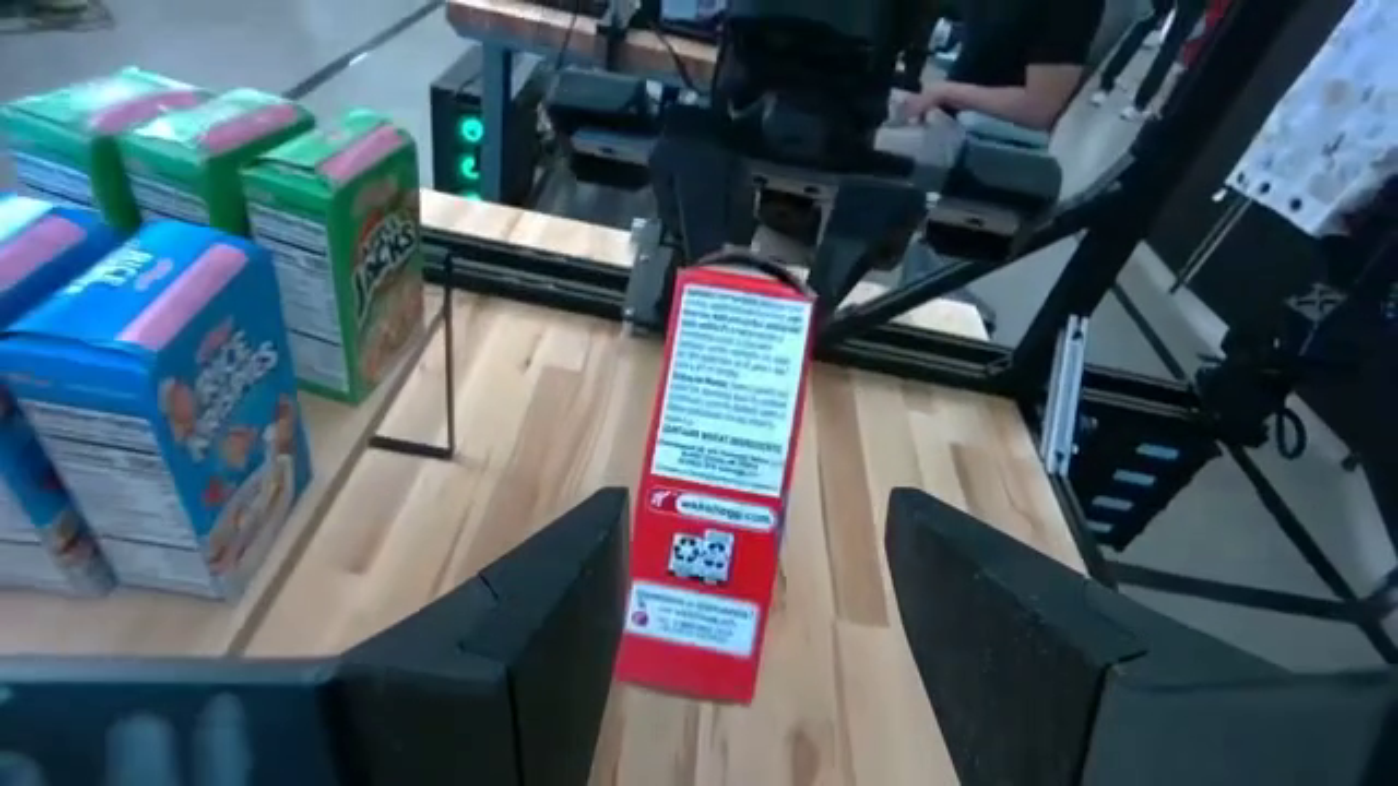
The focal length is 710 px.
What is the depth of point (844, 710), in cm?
45.0
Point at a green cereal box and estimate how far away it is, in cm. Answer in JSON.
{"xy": [333, 184], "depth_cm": 29.4}
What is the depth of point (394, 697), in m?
0.04
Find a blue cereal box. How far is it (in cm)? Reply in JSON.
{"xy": [147, 372], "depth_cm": 20.1}
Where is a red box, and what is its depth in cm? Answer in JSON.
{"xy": [730, 304], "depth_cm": 17.8}
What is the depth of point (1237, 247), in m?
2.95
